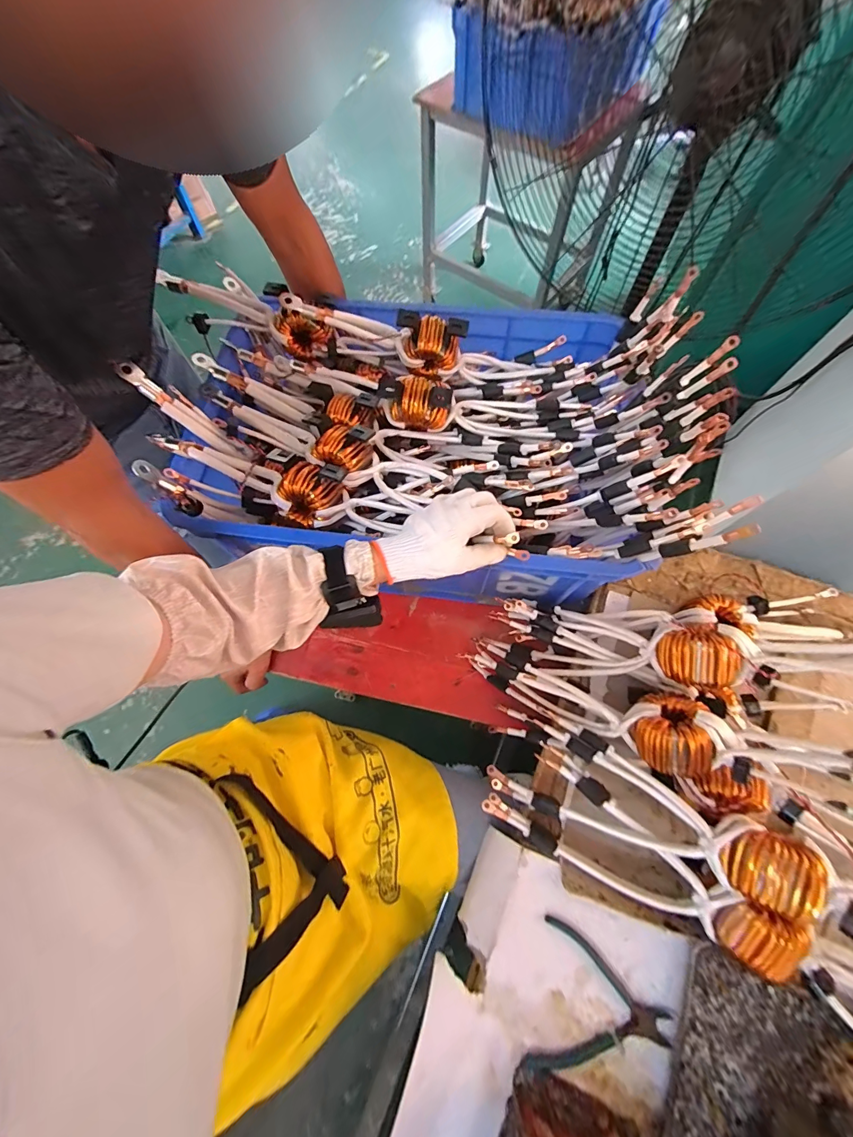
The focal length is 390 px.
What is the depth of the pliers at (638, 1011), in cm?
40.2
